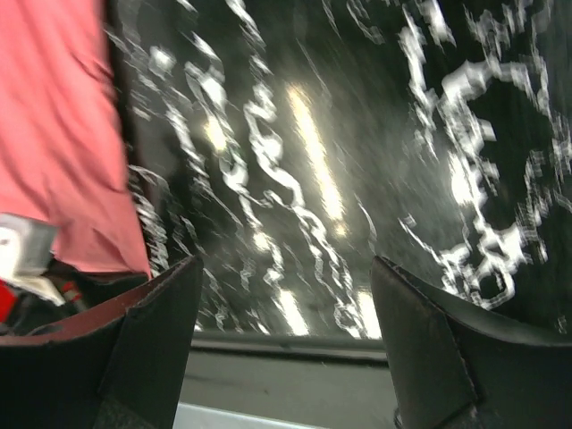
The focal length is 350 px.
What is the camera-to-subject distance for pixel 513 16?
18.1 centimetres

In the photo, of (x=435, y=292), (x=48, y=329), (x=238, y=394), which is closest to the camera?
(x=48, y=329)

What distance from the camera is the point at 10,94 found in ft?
1.076

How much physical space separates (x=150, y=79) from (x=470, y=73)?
0.770ft

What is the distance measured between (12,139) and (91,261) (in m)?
0.145

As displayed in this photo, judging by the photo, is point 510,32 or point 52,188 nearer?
point 510,32

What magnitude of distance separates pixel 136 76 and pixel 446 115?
241 millimetres

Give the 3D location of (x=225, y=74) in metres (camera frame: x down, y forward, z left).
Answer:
(-0.106, 0.257, 0.047)

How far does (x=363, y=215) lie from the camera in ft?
0.894

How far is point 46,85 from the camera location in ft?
1.008

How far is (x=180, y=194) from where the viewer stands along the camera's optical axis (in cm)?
33.5

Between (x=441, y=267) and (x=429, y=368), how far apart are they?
197 mm

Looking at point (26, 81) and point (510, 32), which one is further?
point (26, 81)

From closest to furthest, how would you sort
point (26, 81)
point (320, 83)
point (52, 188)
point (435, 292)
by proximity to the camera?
point (435, 292), point (320, 83), point (26, 81), point (52, 188)

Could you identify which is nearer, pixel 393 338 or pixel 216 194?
pixel 393 338

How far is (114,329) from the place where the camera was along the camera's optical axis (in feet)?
0.251

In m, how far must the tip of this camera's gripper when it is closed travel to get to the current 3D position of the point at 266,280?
0.205

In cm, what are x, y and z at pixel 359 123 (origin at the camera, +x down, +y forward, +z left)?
(-6.5, 23.9, -4.8)

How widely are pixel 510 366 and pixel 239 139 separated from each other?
25.2cm

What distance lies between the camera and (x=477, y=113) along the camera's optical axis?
0.686 ft

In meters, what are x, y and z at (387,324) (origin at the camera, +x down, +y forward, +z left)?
(0.039, 0.127, -0.036)

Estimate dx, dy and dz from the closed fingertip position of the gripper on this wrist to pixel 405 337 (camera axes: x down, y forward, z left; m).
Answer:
(0.017, -0.042, -0.037)

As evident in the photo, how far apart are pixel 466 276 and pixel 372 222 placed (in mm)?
82

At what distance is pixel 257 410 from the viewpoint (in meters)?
0.478

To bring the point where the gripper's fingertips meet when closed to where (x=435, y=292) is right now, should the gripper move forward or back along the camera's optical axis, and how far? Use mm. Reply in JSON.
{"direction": "back", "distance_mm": 48}

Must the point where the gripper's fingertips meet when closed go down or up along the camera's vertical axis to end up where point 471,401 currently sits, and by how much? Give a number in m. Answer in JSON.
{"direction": "down", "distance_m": 0.017}

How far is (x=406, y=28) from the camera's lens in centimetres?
20.1
